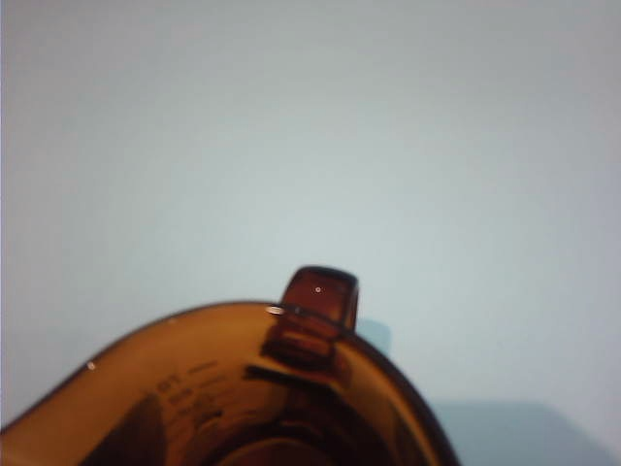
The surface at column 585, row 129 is 0 mm above the table.
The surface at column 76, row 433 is 61 mm above the table.
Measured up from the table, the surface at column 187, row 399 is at 45 mm.
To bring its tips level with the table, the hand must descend 26 mm.
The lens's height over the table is 123 mm.
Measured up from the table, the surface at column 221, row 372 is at 46 mm.
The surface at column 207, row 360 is 50 mm above the table.
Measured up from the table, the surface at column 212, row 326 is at 56 mm.
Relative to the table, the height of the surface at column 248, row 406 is 32 mm.
